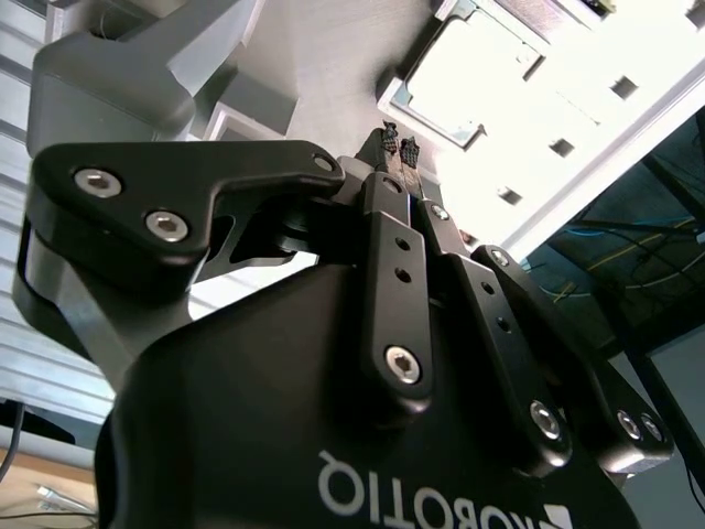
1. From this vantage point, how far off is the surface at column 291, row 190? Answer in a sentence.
The surface at column 291, row 190 sits about 10.8 centimeters away.
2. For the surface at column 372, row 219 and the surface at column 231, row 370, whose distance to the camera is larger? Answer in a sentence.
My answer is the surface at column 372, row 219.
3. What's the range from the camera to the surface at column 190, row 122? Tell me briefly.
About 9.9 centimeters.
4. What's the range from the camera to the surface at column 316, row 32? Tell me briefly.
Somewhere near 20.4 centimeters.
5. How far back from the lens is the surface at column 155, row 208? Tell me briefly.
7.6 centimeters from the camera.
